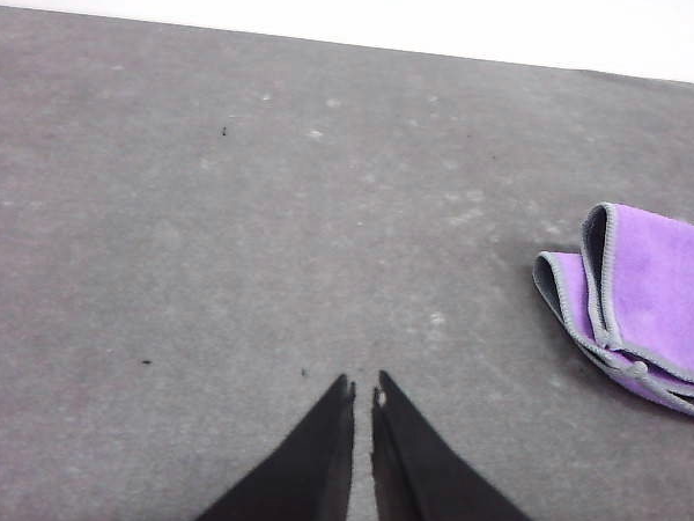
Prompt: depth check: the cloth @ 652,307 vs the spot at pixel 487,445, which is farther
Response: the cloth @ 652,307

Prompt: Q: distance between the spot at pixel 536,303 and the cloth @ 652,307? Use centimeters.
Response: 6.2 centimeters

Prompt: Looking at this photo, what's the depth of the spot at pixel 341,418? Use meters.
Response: 0.102 meters

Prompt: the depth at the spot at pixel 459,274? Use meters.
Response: 0.335 meters

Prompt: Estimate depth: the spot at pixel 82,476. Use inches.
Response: 8.1 inches

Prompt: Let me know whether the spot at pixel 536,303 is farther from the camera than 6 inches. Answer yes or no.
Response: yes

